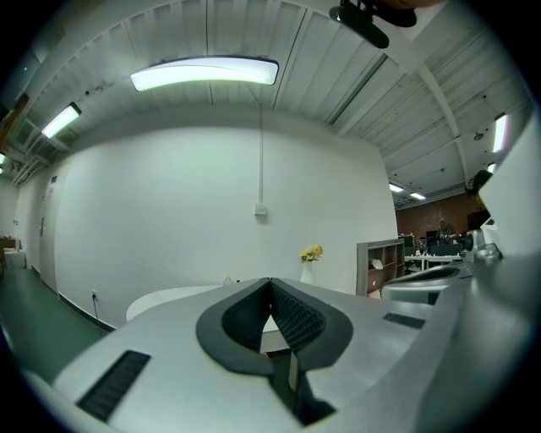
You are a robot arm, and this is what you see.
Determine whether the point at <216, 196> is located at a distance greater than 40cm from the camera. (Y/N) Y.
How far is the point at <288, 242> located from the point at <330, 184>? Approx. 73.0cm.
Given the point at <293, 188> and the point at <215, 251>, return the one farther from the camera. The point at <293, 188>.
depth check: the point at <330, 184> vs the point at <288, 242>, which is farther The point at <330, 184>.
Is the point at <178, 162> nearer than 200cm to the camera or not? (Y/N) Y.
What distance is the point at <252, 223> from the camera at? Approx. 95.7cm.
